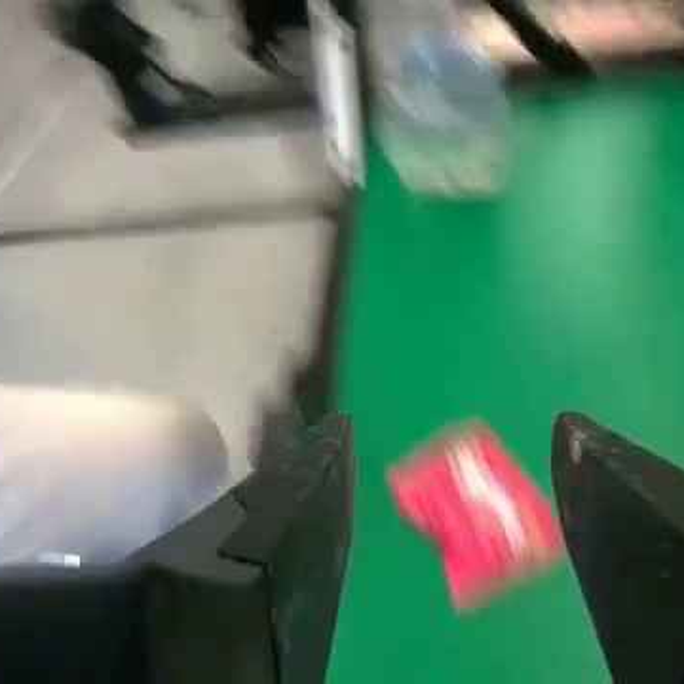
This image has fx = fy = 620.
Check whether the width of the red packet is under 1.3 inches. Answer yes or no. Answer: no
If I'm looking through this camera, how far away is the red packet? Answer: 14 inches
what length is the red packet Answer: 4 inches
